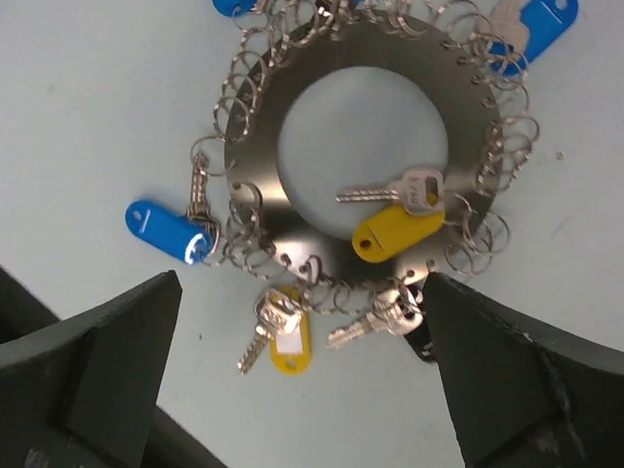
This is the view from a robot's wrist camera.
Q1. What's the depth to the surface at (123, 221)?
[A] 14 centimeters [B] 23 centimeters
A1. [B] 23 centimeters

Q2. Estimate how far from the lens the surface at (112, 46) is.
[A] 9 centimeters [B] 14 centimeters [C] 22 centimeters
A2. [C] 22 centimeters

Q3. which is deeper the surface at (272, 218) or the surface at (493, 452)
[A] the surface at (272, 218) [B] the surface at (493, 452)
A3. [A] the surface at (272, 218)

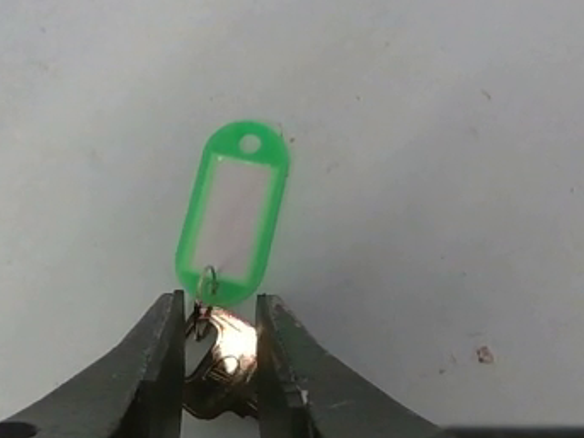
Q4. What's the depth to the surface at (414, 31)?
[A] 41 centimeters [B] 9 centimeters [C] 19 centimeters
A4. [C] 19 centimeters

Q5. Estimate how far from the lens the surface at (508, 346) is.
[A] 34 centimeters [B] 16 centimeters [C] 8 centimeters
A5. [B] 16 centimeters

Q6. which is deeper the surface at (581, 183) or the surface at (186, 404)
[A] the surface at (186, 404) [B] the surface at (581, 183)
A6. [B] the surface at (581, 183)

